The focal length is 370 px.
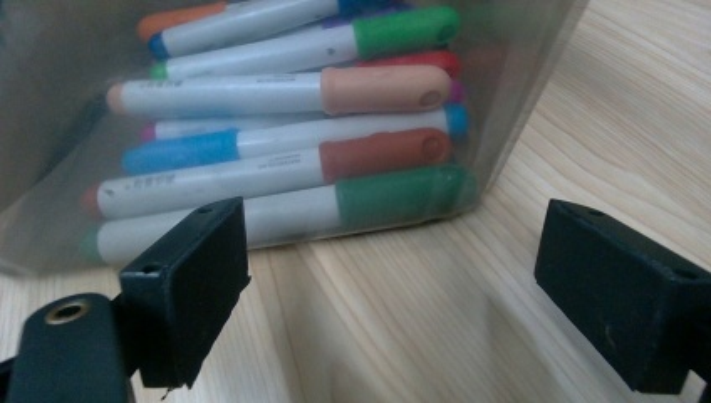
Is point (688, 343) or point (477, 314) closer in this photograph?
point (688, 343)

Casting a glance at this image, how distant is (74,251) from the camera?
0.425 feet

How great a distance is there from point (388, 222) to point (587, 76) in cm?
12.9

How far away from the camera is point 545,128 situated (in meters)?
0.16

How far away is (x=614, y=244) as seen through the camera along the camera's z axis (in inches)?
2.68

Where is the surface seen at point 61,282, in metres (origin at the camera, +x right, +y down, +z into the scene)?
(-0.109, 0.030, 0.134)

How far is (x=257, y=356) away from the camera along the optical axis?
0.11m

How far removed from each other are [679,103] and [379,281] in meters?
0.15

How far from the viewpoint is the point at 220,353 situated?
0.377 feet

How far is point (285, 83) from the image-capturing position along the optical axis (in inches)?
4.02

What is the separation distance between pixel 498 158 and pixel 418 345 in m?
0.07

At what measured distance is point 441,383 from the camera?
0.10 m

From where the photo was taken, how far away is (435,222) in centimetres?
13.4

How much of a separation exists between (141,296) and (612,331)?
8.5 cm

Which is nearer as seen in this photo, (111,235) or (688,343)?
(688,343)

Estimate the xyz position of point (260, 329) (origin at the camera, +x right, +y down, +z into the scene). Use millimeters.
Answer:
(-31, 42, 118)

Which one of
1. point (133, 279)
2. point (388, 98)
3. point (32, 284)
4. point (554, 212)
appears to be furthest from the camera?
point (32, 284)

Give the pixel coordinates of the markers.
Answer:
(285, 140)
